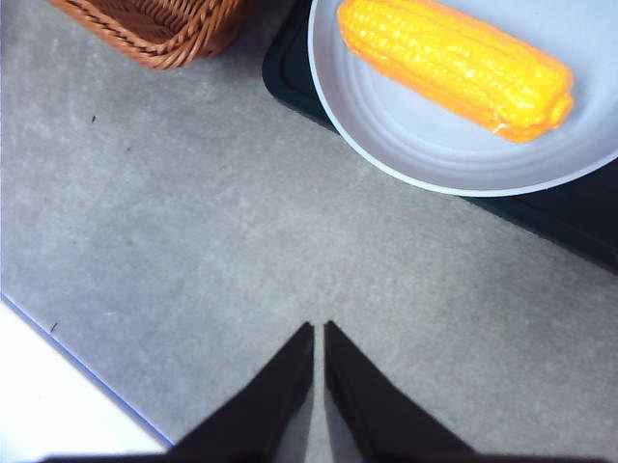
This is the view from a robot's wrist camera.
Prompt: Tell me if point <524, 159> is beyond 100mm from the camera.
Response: Yes

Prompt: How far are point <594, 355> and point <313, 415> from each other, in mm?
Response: 159mm

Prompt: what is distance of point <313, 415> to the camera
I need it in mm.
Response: 265mm

